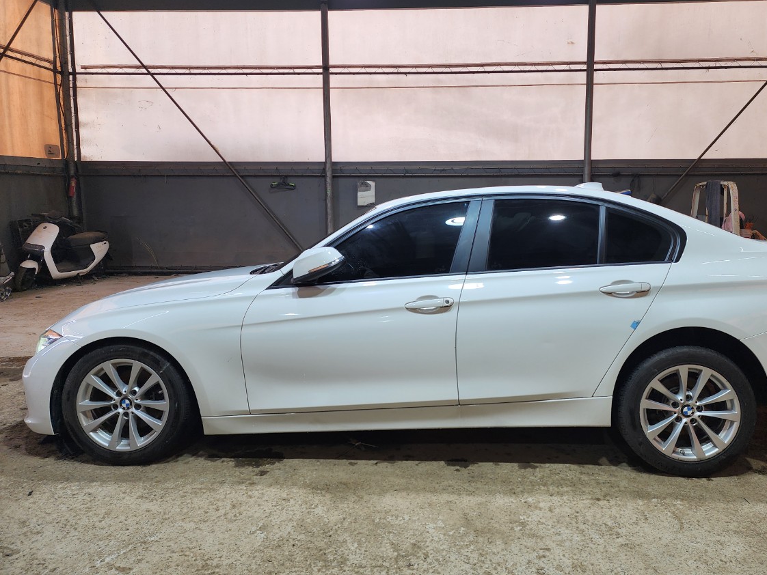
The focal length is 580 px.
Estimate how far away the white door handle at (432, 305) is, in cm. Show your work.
Opposite edges: (404, 305), (454, 302)
Real span: about 24.1 cm
Span in the image = sqrt((454 - 404)^2 + (305 - 302)^2) = 50 px
Distance from the camera = focal length * real span / span in the image = 580 * 24.1 / 50 = 279.6 cm
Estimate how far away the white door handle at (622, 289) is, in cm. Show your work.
Opposite edges: (599, 291), (650, 287)
Real span: about 24.5 cm
Span in the image = sqrt((650 - 599)^2 + (291 - 287)^2) = 51 px
Distance from the camera = focal length * real span / span in the image = 580 * 24.5 / 51 = 278.6 cm
